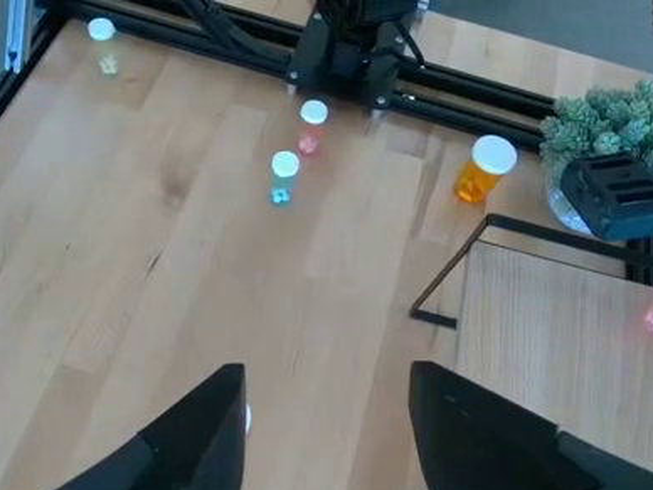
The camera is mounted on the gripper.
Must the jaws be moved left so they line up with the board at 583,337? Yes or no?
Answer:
No.
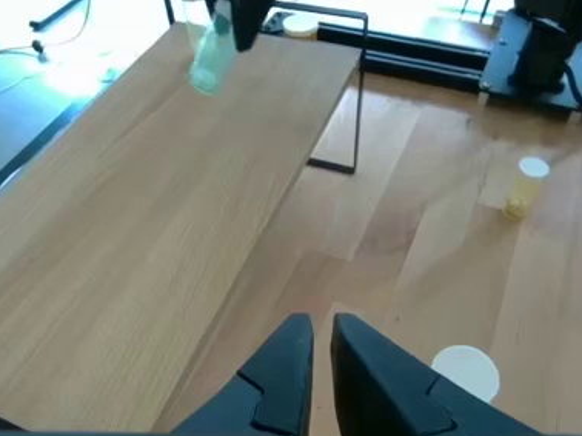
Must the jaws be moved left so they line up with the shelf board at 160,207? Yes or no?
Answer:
Yes.
